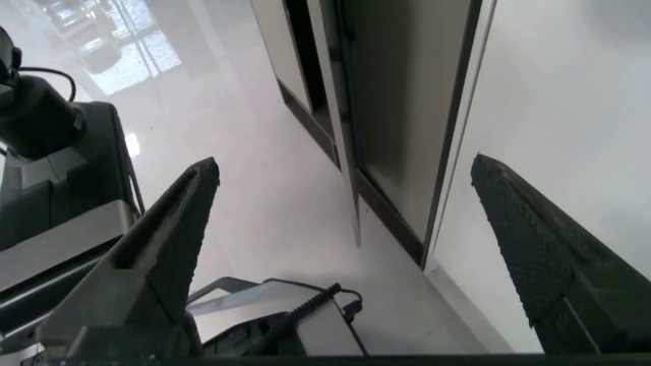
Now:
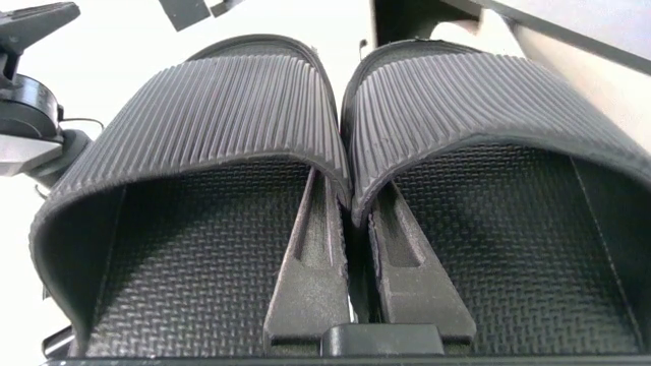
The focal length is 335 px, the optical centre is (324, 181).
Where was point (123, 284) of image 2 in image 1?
out of view
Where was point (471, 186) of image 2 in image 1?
out of view
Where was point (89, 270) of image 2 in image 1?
out of view
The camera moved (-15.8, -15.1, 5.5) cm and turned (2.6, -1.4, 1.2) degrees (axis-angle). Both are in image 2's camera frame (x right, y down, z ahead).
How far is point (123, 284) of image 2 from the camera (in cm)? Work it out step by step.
Same point in image 1: out of view, so can't triangulate
Depth ≈ 10.2 cm
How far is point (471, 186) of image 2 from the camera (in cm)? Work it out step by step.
Same point in image 1: out of view, so can't triangulate
Depth ≈ 11.5 cm
